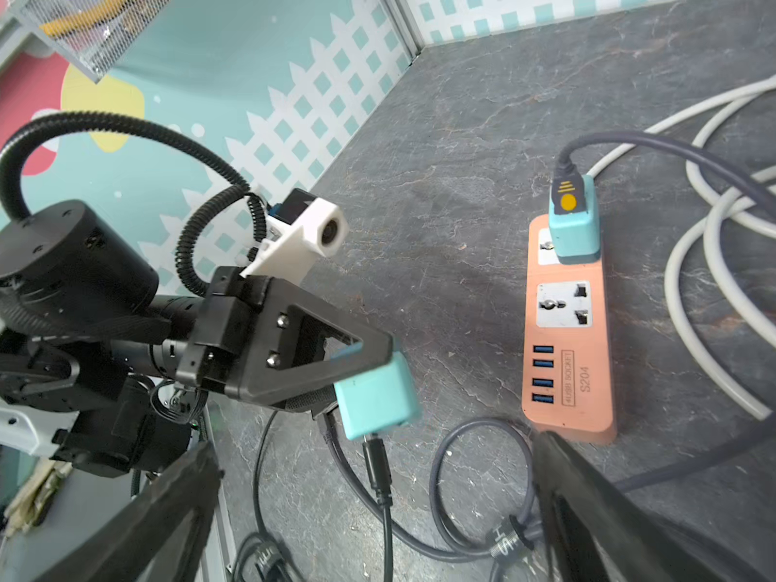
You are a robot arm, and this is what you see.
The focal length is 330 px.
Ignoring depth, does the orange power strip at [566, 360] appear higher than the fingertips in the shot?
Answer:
yes
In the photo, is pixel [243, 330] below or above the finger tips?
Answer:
above
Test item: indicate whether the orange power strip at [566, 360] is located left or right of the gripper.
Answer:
right
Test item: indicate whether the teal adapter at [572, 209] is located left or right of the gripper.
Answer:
right
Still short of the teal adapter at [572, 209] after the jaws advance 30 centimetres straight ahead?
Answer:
no
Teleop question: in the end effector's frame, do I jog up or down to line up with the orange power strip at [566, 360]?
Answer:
down
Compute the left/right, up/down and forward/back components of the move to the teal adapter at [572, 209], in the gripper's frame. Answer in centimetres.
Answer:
right: 12.7, then up: 3.4, then forward: 14.2
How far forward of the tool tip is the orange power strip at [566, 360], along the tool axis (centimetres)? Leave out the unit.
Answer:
10.7
